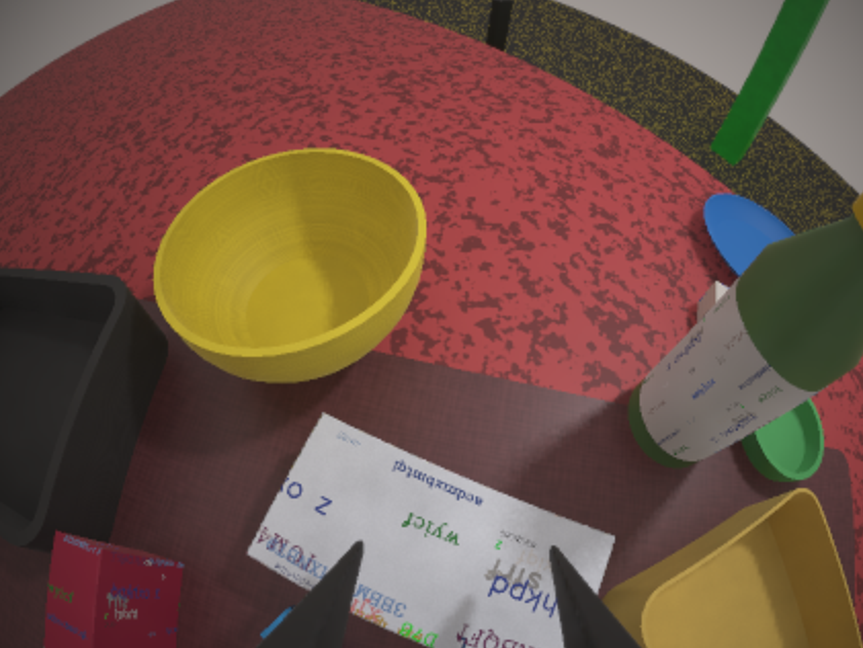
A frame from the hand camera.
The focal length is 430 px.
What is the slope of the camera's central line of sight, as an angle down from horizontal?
57 degrees
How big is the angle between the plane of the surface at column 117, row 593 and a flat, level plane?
90 degrees
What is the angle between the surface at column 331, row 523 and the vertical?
90 degrees
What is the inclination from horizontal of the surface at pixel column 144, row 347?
90 degrees
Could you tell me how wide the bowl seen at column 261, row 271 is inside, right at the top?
127 mm
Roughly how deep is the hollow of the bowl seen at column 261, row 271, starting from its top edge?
60 mm
